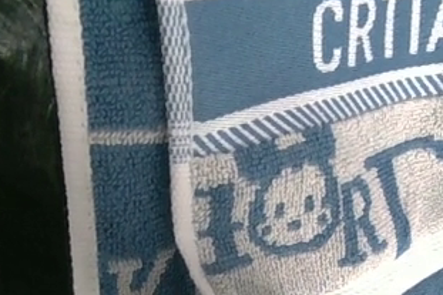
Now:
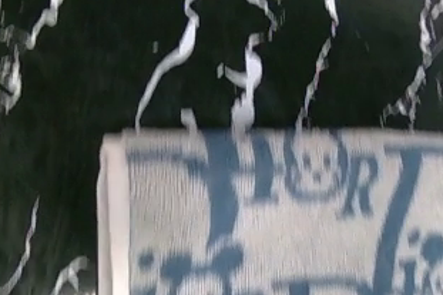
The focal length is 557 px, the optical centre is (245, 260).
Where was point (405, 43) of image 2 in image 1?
out of view
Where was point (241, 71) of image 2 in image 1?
out of view
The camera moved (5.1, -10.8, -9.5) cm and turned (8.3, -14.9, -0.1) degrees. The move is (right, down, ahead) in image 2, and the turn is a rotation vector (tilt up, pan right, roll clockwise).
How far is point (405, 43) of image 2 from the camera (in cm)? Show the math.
Match in image 1: out of view, so can't triangulate
Depth ≈ 21.6 cm
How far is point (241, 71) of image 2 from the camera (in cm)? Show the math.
Match in image 1: out of view, so can't triangulate
Depth ≈ 19.6 cm
